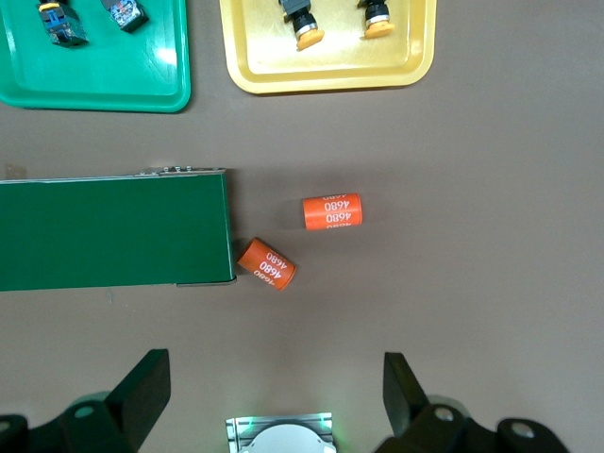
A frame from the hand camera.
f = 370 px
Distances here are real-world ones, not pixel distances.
The distance separating the point at [287, 54] and the point at [485, 209] is roughly 37.2 centimetres.
Measured point to point, the point at [534, 22] and the point at [79, 61] are 60.5 centimetres apart.
Of the point at [485, 209] and the point at [26, 241], the more remote from the camera is the point at [485, 209].
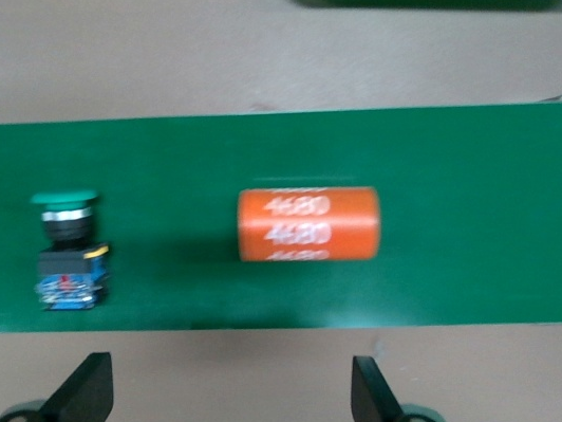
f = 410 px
The distance separating the point at [91, 304] and the point at [134, 291] is roughly 2.9 centimetres.
Measured point to point, the point at [251, 35] and the point at [526, 51] are 21.8 centimetres apart.
Of the point at [91, 304] and the point at [251, 35], the more remote from the camera is the point at [251, 35].
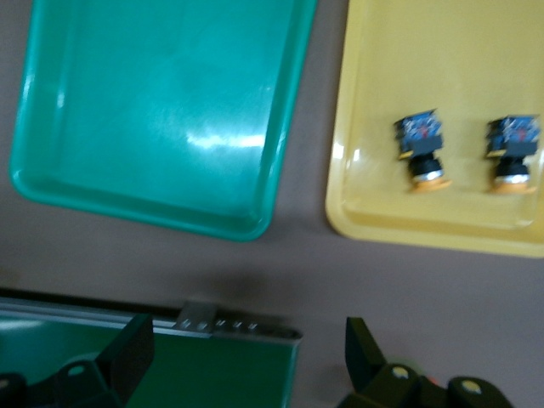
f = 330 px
The distance separating the point at [337, 179] and the point at [160, 66] is roughly 21.2 centimetres.
Measured point to point, the point at [382, 303] and the point at [181, 65] are 33.2 centimetres apart.
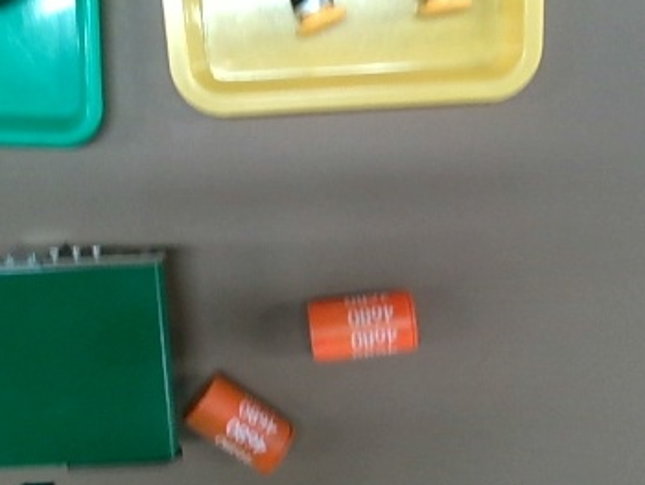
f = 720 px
The distance separating the point at [304, 340] and the point at [433, 314] is roughly 10.7 centimetres.
Measured point to point, the point at [472, 23] and the point at [445, 146] are 9.3 centimetres apart.
